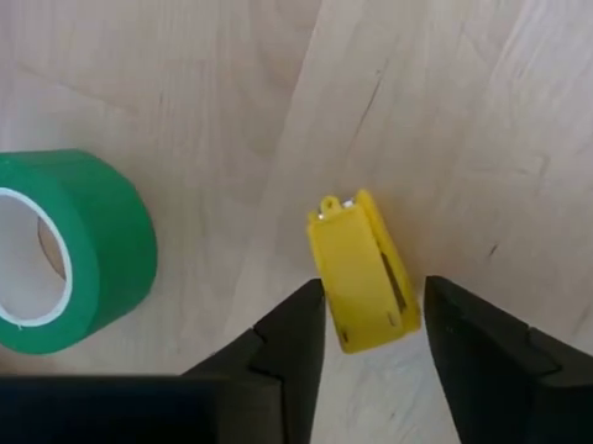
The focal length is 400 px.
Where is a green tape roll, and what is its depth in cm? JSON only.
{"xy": [45, 252], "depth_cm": 14.5}
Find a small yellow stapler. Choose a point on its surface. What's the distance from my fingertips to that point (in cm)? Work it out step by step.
Where the fingertips would meet: pixel (372, 290), depth: about 10.9 cm
Small yellow stapler: pixel (358, 267), depth: about 9.9 cm
Forward = object depth - fingertip depth = 9.9 - 10.9 = -1.0 cm
Right of the fingertips: about -0.4 cm
Down from the fingertips: about -0.8 cm
Straight-line distance = sqrt(forward^2 + right^2 + down^2) = sqrt((-1.0)^2 + (-0.4)^2 + (-0.8)^2) = 1.3 cm
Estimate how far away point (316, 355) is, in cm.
8.6
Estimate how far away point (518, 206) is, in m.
0.102
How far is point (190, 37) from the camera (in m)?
0.115
